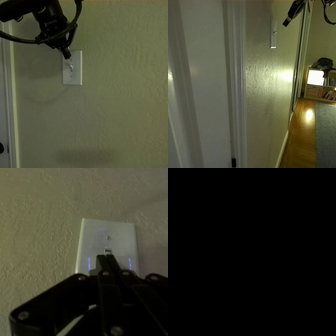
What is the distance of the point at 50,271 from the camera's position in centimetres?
21.4

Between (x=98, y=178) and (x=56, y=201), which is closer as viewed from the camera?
(x=56, y=201)

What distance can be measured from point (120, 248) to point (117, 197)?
103 millimetres

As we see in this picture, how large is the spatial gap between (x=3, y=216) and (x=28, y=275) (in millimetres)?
109

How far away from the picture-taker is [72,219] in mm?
260

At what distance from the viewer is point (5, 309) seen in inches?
7.39

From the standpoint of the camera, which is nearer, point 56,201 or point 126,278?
point 126,278

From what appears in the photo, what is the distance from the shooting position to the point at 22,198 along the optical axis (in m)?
0.277

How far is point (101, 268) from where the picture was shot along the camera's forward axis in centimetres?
14.1

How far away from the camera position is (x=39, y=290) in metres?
0.201

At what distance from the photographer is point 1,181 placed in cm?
29.5

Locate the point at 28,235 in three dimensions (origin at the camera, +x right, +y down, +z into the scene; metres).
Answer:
(-0.079, -0.023, 0.240)

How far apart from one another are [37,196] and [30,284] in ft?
0.502

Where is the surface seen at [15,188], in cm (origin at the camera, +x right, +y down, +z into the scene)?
(-11.8, -10.8, 28.8)

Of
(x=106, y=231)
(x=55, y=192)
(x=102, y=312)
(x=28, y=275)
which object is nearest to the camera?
(x=102, y=312)

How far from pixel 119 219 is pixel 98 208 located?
0.037m

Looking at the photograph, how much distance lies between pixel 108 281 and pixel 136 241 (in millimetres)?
142

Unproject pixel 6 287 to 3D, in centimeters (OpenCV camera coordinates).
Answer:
(-9.3, 4.2, 20.0)

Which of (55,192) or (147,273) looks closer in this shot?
(147,273)

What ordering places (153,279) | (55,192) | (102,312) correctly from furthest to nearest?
(55,192) → (153,279) → (102,312)

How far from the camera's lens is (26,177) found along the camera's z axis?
304 mm

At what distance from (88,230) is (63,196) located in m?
0.083

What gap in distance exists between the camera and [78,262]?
22.1 cm
